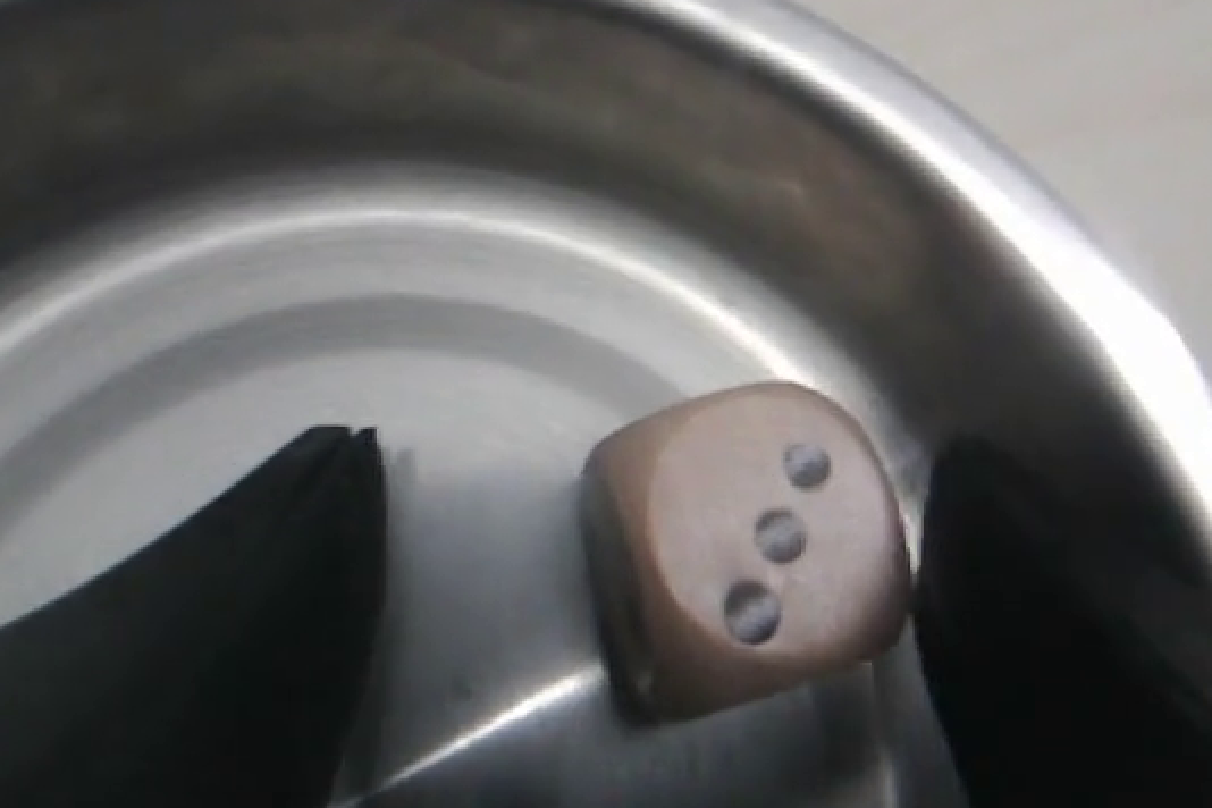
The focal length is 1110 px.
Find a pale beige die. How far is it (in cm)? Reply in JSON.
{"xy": [752, 550], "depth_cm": 11.0}
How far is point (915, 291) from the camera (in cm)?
13.0
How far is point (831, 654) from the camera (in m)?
0.11
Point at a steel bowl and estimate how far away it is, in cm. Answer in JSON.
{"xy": [1036, 253], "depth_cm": 11.7}
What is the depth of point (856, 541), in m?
0.11
